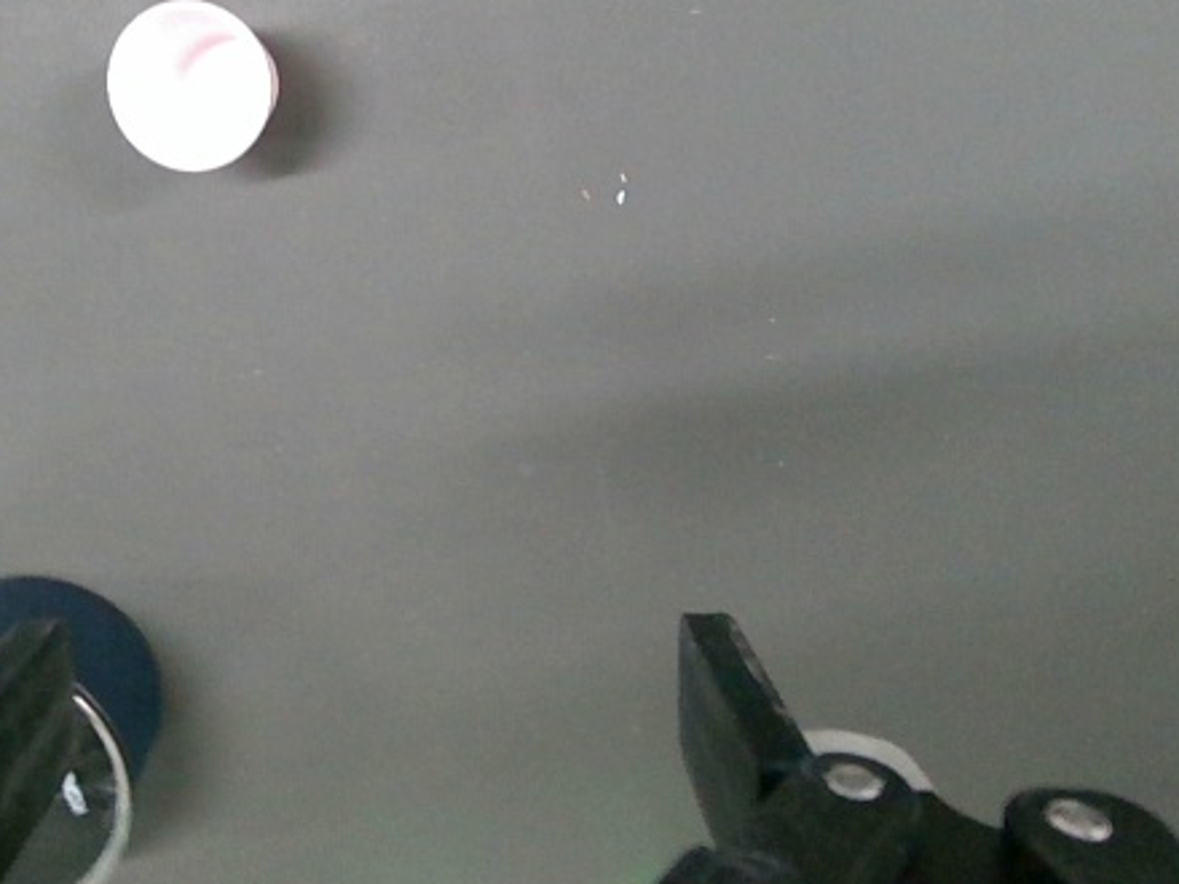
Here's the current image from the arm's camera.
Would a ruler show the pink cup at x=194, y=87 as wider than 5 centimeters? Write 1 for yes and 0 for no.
1
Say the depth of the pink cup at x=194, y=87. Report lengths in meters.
0.489 meters
